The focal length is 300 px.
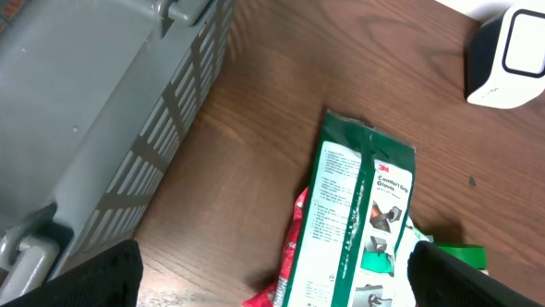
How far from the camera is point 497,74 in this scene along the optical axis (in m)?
0.406

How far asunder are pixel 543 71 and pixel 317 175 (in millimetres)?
351

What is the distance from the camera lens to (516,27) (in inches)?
15.63

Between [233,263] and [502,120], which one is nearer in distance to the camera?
[233,263]

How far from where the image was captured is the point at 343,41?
1.470 ft

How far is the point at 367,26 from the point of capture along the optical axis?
460mm

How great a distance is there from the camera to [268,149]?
39.8 cm

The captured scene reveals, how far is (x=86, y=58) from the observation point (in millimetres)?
380

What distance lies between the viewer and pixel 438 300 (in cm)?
8.1

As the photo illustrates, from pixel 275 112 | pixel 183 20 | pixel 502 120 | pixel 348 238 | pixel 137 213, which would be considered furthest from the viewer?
pixel 502 120

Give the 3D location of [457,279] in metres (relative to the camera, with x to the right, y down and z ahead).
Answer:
(0.044, 0.030, 0.071)

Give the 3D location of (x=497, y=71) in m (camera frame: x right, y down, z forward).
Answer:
(0.308, -0.112, 0.405)

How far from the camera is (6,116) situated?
352 millimetres

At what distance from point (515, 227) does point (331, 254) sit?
1.008ft

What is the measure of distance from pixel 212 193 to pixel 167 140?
128 millimetres

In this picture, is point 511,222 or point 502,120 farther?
point 502,120

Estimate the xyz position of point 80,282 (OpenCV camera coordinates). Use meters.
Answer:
(-0.046, 0.031, 0.071)

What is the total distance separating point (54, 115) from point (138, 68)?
251mm

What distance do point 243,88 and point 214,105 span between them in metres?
0.046

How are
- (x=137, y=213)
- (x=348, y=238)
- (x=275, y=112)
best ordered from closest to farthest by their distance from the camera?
1. (x=137, y=213)
2. (x=348, y=238)
3. (x=275, y=112)

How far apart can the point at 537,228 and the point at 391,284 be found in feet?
0.896

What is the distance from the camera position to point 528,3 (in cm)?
43.5

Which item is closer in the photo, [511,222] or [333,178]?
[333,178]
